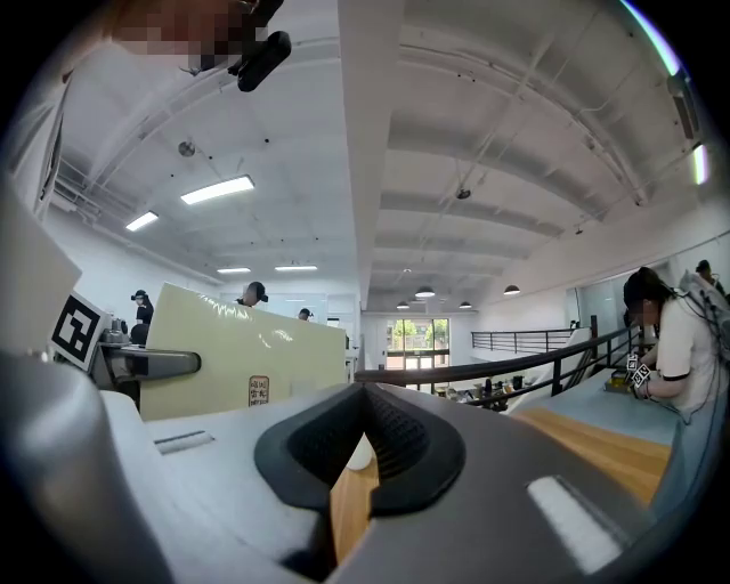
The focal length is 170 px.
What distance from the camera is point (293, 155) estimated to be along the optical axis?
1.998 meters

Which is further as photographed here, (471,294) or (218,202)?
(471,294)

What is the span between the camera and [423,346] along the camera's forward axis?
6.158 meters

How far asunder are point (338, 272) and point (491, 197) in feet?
14.638

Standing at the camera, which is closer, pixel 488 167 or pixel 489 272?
pixel 488 167

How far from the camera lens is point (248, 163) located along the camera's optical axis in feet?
6.435

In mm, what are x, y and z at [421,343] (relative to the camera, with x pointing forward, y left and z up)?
(6165, -2099, -1896)

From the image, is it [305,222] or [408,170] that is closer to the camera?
[408,170]

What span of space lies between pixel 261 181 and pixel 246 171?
12.24 inches

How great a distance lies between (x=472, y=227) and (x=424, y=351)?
4553mm

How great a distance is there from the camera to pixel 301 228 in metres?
3.897

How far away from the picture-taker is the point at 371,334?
6.234m

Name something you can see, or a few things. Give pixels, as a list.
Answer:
- box [241,348]

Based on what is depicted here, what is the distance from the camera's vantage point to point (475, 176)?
87.99 inches

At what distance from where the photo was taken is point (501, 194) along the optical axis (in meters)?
2.585

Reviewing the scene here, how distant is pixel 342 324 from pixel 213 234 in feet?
15.050

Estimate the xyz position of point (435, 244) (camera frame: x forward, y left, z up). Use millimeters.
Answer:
(4432, -1902, 1330)

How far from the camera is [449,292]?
246.88 inches
